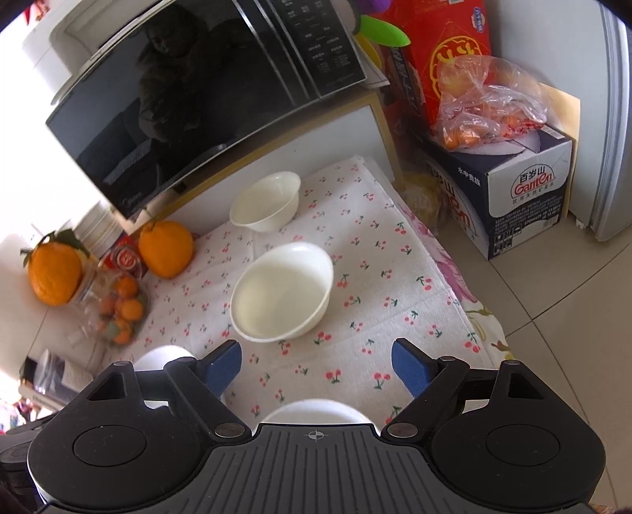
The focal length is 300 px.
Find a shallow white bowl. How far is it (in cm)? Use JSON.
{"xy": [268, 204], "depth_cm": 44.6}
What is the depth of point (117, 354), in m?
0.401
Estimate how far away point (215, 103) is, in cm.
34.1
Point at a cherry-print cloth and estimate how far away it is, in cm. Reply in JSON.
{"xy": [391, 291], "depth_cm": 27.6}
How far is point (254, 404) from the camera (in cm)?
26.2
